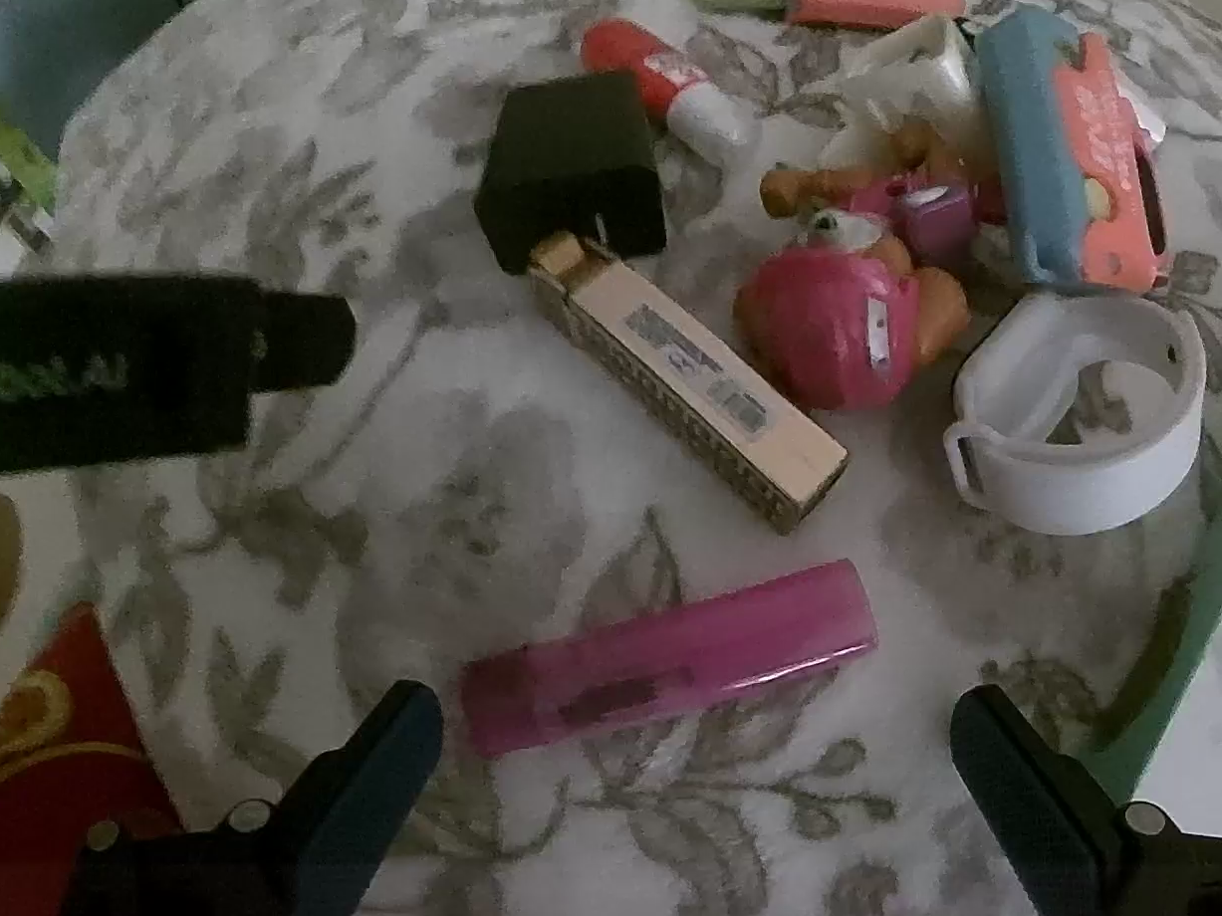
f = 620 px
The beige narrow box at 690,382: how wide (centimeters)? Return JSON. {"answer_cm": 2.0}
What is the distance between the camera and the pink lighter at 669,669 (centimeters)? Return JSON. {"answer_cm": 11.1}
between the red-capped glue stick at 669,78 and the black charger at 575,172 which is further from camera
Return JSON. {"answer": "red-capped glue stick"}
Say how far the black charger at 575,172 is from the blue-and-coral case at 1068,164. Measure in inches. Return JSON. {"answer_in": 4.1}
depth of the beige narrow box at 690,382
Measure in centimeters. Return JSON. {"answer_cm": 11.4}
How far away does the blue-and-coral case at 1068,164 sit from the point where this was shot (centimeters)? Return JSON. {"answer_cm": 9.3}
